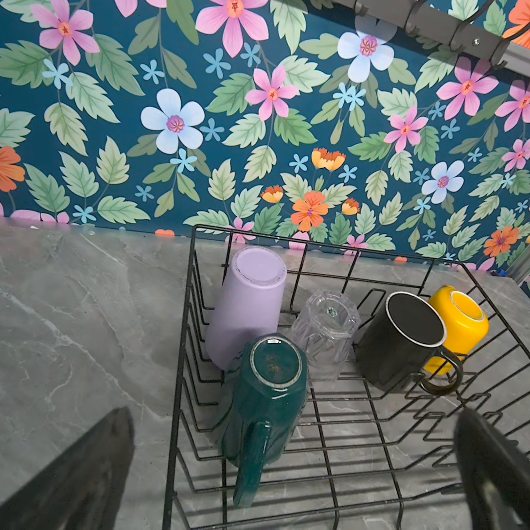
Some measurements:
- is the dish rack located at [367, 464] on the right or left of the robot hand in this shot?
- Right
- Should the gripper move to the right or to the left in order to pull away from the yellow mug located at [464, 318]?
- Left
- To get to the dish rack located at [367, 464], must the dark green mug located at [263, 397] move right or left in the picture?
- Right
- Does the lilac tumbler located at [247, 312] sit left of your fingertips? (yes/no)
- Yes
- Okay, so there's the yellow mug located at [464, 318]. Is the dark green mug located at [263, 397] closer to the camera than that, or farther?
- Closer
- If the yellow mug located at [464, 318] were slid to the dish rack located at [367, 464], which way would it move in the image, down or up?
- Down
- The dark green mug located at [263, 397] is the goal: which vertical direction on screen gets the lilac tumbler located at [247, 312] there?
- Down
